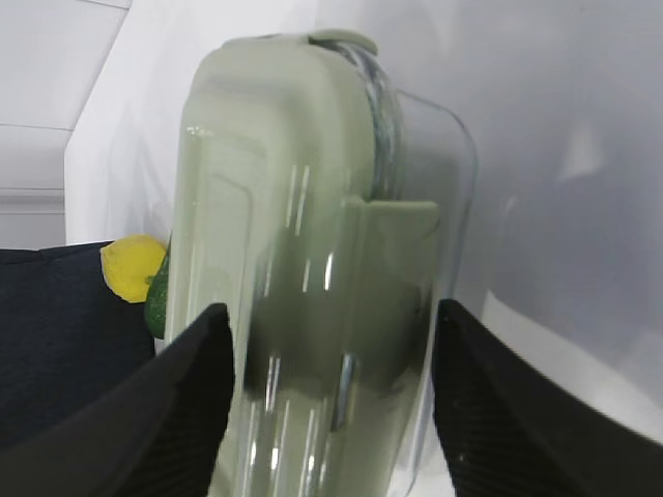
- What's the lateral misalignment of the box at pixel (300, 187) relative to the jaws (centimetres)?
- left by 0.6 centimeters
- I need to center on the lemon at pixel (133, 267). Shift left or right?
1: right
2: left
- 2
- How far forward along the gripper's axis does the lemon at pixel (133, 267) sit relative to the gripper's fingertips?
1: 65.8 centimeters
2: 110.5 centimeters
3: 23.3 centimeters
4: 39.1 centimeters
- 3
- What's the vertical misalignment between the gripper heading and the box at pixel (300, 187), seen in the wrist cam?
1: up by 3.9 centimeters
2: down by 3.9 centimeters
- 1
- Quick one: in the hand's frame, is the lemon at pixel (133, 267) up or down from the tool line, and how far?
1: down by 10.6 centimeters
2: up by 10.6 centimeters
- 1
